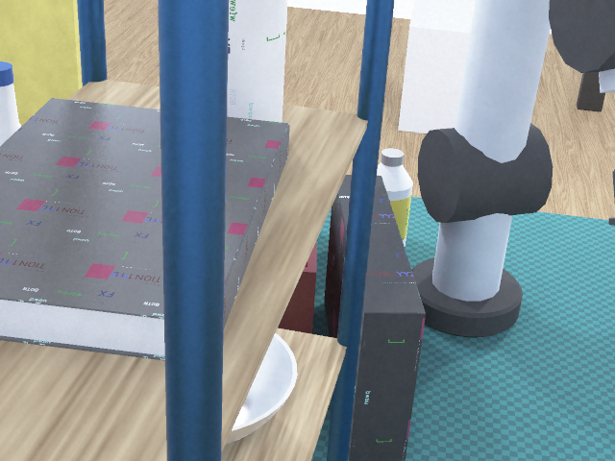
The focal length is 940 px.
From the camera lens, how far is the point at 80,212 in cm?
47.3

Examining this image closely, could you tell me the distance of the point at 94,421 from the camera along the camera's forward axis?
37.1cm

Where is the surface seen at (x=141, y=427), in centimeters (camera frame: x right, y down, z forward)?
(-6.5, 7.7, 36.9)

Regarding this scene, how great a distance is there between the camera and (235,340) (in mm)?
423

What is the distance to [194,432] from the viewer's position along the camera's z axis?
1.012 feet

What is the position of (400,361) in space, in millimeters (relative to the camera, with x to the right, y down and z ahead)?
(86, 121, 870)

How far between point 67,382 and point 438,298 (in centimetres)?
78.9

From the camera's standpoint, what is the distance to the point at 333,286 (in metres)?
1.075

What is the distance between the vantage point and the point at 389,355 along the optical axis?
2.842 ft

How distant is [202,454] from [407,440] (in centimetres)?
63.2

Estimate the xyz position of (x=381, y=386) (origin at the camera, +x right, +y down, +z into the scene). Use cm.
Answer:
(7.0, 14.7, 88.3)

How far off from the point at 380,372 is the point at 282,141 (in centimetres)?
36.8

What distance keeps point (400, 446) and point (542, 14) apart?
0.460 metres

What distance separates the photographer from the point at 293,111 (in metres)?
0.668

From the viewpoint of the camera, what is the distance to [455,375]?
1061 millimetres

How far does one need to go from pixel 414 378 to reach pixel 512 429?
6.66 inches

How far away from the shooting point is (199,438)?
0.310 m

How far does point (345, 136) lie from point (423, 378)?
0.488m
